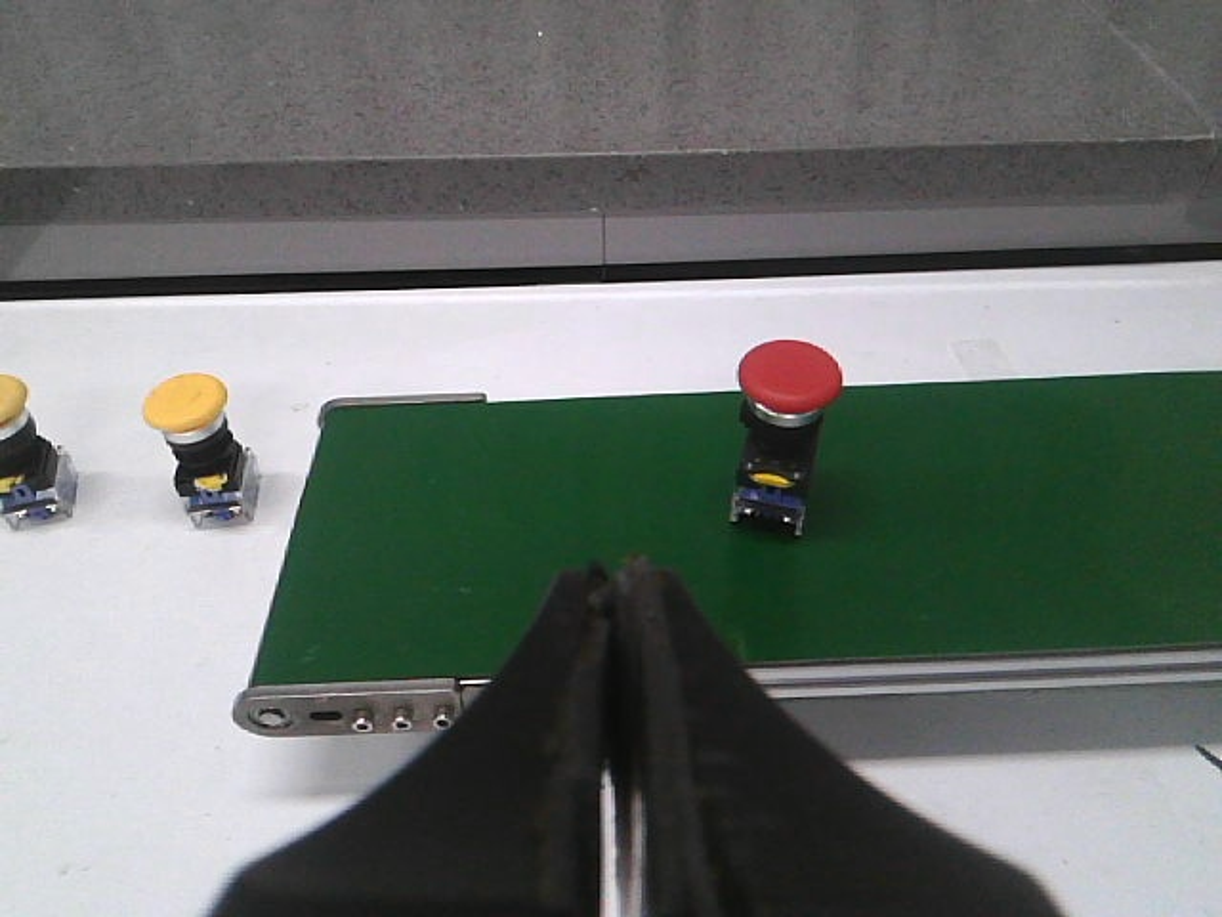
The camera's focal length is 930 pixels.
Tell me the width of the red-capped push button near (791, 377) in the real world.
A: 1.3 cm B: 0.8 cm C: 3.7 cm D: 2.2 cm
C: 3.7 cm
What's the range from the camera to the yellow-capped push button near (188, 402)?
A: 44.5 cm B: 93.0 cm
A: 44.5 cm
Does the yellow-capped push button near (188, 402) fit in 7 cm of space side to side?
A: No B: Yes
B: Yes
